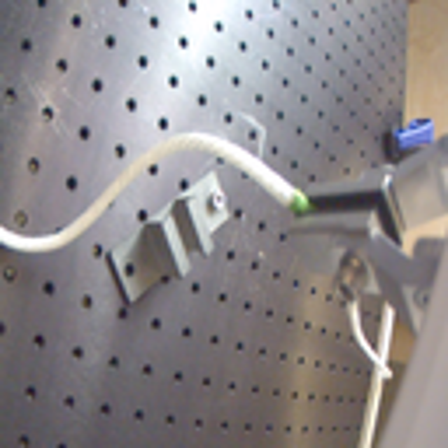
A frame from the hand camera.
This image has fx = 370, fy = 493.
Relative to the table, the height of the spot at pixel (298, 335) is 0.0 cm.
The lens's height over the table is 22.1 cm.
